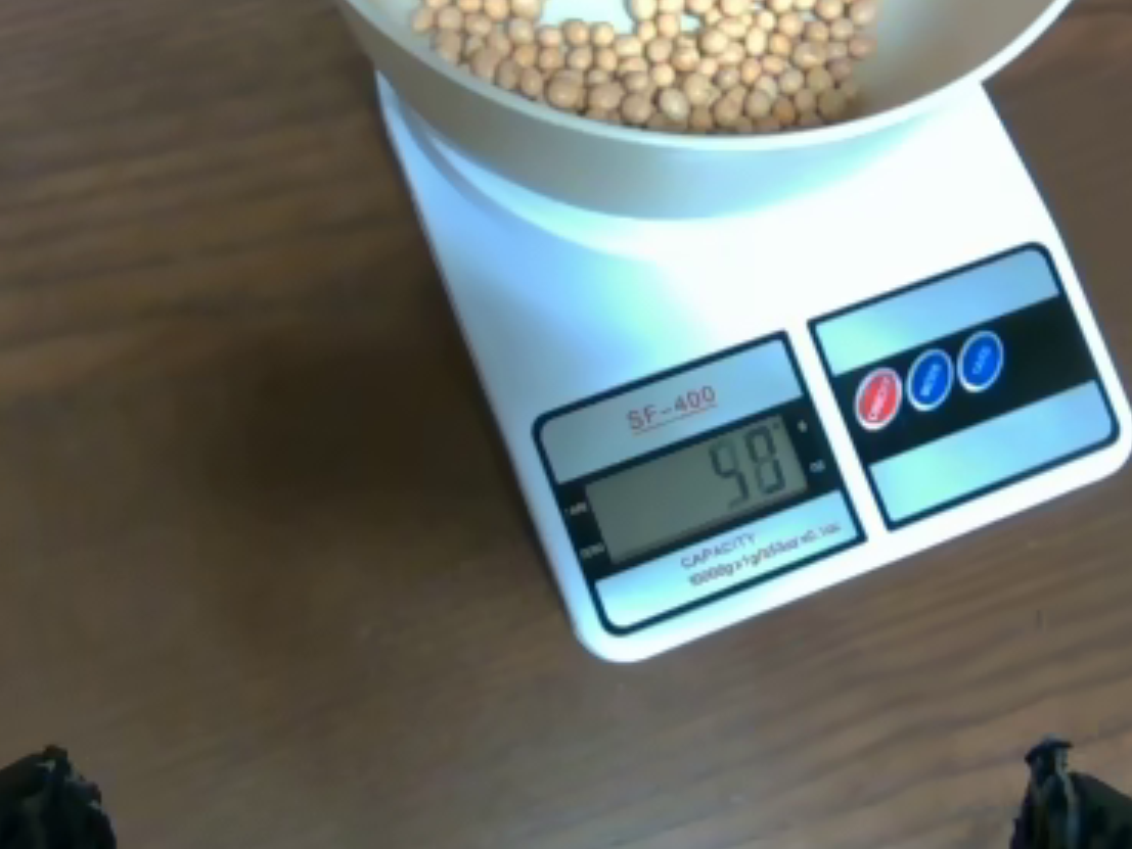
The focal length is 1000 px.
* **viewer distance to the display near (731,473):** 24 cm
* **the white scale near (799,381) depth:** 24 cm
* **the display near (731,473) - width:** 2 cm
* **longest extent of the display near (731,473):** 5 cm
